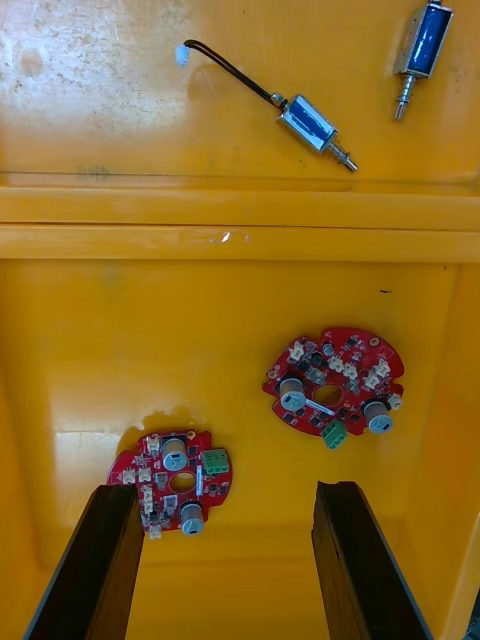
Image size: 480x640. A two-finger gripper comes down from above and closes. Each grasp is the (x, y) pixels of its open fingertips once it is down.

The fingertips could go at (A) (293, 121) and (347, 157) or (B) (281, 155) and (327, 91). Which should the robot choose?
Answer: B

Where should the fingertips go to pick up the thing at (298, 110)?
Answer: [[299, 167], [342, 110]]

